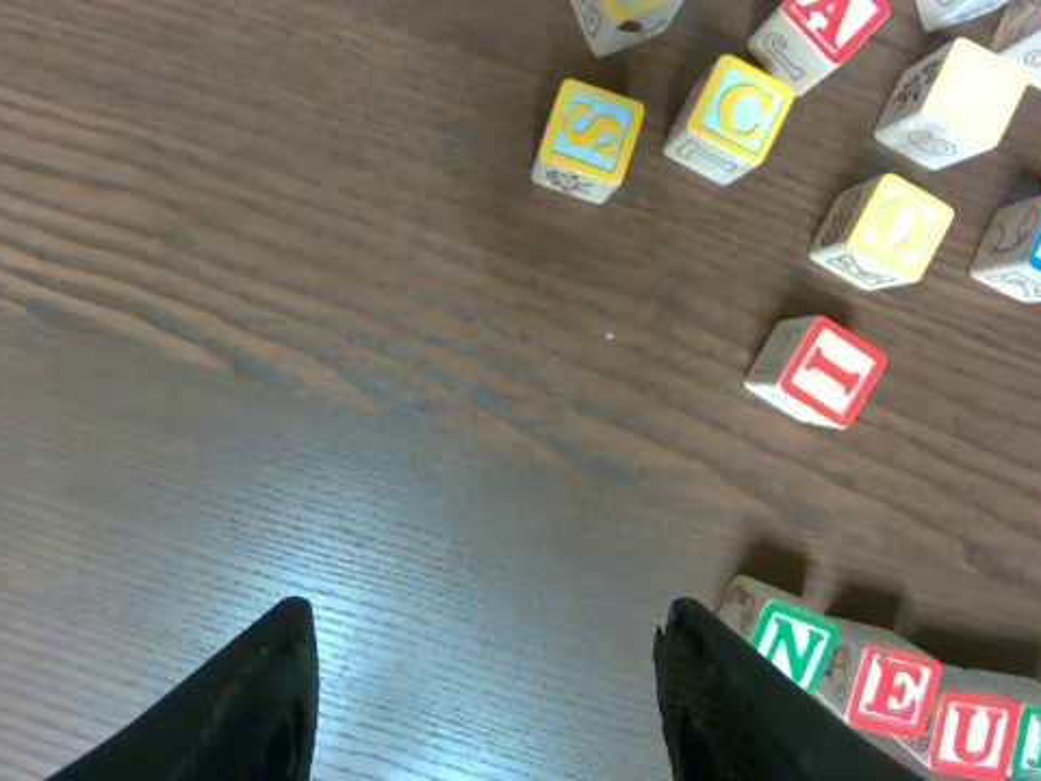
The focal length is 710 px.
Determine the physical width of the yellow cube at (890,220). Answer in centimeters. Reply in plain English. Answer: My estimate is 3.9 centimetres.
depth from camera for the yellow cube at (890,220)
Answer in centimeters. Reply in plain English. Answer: Somewhere near 24.5 centimetres.
